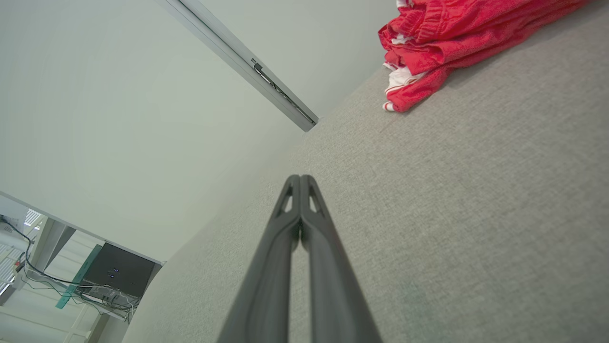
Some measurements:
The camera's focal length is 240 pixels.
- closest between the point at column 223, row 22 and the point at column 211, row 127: point at column 223, row 22
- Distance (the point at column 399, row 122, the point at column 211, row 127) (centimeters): 61.9
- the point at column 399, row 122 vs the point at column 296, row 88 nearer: point at column 399, row 122
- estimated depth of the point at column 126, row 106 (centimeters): 67.2
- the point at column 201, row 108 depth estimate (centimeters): 68.8
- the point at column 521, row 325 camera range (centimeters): 10.6
